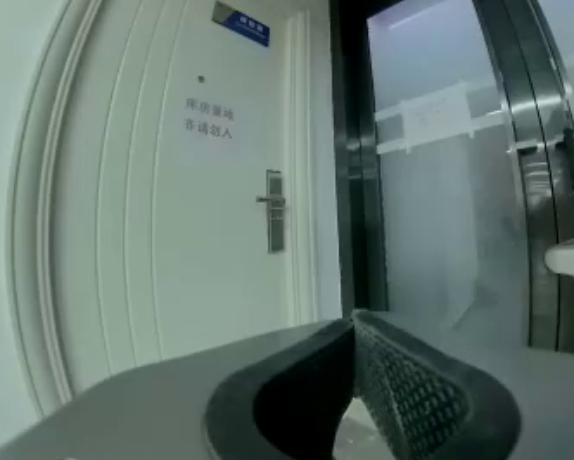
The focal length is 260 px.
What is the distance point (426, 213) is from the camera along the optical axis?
108.2 centimetres

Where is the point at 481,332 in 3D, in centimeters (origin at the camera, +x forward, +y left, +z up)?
(89.1, -79.1, -47.4)

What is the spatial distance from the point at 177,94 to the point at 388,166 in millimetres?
1006

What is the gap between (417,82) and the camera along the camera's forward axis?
3.472ft

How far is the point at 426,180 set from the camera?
1.070 m

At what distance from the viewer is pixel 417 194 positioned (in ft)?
3.651

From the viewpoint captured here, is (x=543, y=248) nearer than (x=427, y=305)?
Yes

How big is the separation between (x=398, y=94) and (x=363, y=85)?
0.248 m

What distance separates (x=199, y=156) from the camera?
2.971 ft

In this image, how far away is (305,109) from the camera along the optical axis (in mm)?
1163

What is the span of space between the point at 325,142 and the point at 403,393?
4.315ft

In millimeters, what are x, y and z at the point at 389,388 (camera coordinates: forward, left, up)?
(83, -34, -58)

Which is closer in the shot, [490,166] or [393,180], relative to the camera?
[490,166]

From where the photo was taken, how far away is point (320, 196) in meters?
1.244

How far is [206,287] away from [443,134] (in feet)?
3.829

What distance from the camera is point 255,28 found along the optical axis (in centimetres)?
102.7

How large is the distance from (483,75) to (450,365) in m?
1.292

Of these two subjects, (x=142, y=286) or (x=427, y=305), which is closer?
(x=142, y=286)

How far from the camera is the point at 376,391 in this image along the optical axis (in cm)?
9.2

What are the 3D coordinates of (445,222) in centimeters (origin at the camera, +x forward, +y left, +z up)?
(101.2, -69.1, 1.9)

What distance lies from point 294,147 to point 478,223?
0.869 meters
